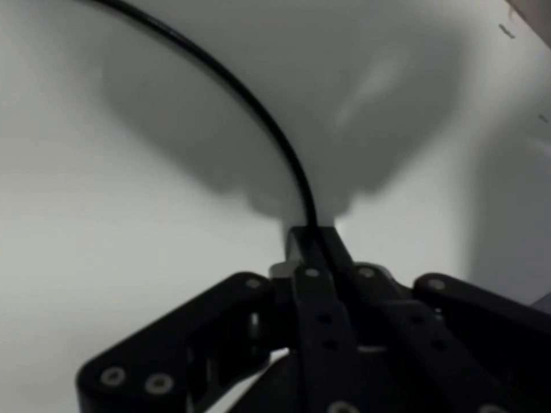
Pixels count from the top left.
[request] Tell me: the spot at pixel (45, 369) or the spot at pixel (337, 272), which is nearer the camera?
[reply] spot at pixel (337, 272)
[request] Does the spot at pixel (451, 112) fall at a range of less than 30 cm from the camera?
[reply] Yes
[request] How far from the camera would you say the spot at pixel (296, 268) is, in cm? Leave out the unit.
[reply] 13.2
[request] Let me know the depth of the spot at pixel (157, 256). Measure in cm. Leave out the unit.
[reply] 17.5
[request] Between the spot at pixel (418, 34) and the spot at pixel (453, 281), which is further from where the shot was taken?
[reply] spot at pixel (418, 34)
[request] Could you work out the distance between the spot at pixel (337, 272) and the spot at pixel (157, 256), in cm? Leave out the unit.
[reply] 8.0
